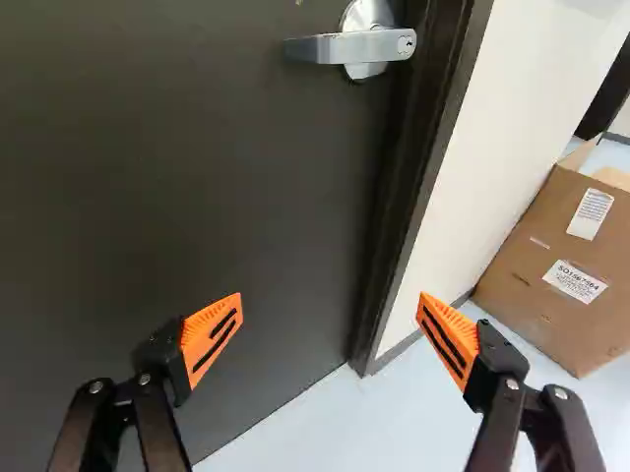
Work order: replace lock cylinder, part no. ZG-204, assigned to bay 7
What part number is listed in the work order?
ZG-204

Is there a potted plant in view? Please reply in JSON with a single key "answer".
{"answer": "no"}

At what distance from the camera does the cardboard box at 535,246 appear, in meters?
0.870 m

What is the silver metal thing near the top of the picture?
A door handle

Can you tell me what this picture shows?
A gripper with two orange fingertips is in front of a dark door with a metal handle, with a brown cardboard box on the pale floor to the right.

